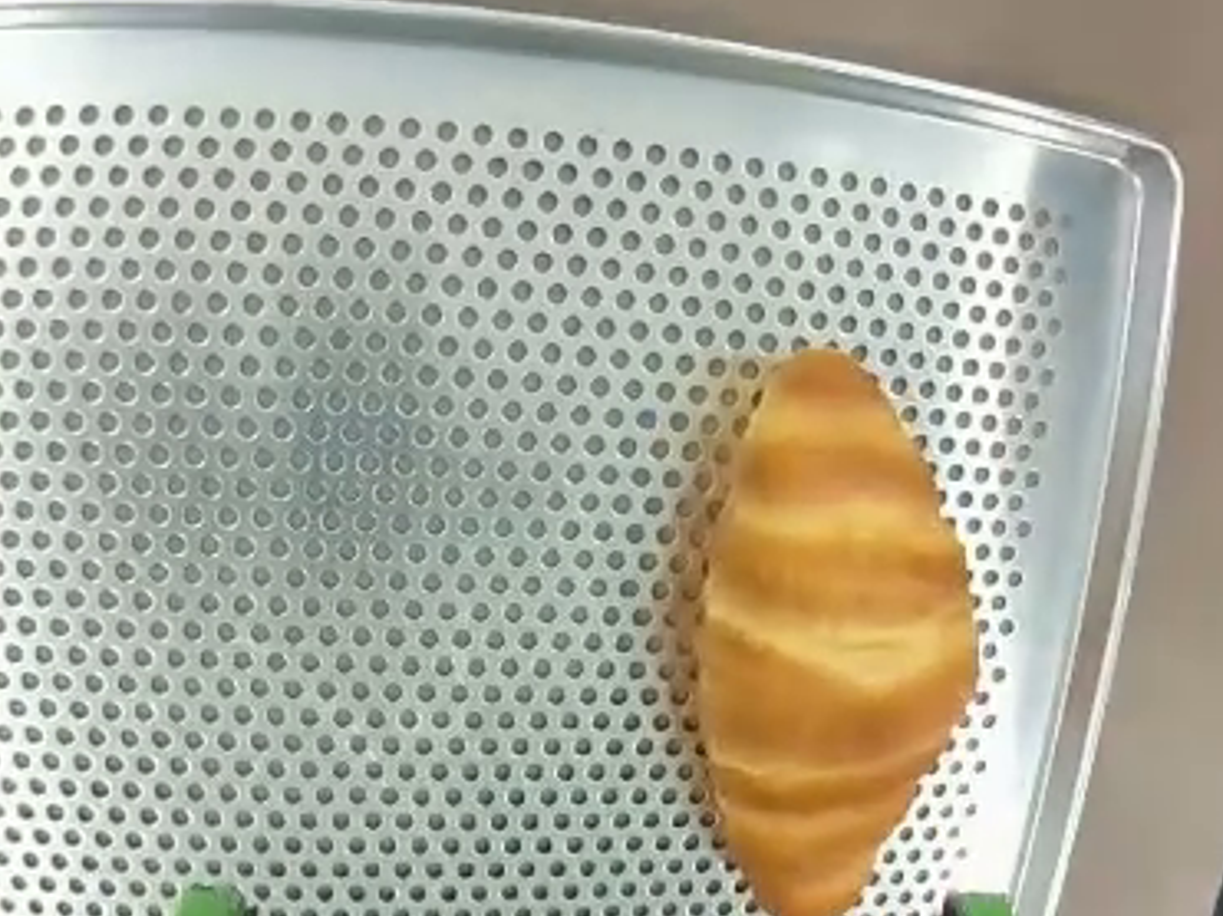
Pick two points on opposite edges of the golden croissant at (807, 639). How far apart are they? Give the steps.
Real span ≈ 6.4 cm
Edge pixels: (697, 639), (974, 639)
Span in the image = 974 - 697 = 277 px
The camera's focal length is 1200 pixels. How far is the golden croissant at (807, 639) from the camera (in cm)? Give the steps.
Depth = focal length * real span / span in the image = 1200 * 6.4 / 277 = 27.7 cm
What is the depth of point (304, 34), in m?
0.243
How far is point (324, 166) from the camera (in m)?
0.252
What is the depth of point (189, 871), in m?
0.291
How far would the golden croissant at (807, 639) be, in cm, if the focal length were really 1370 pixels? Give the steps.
Depth = focal length * real span / span in the image = 1370 * 6.4 / 277 = 31.7 cm
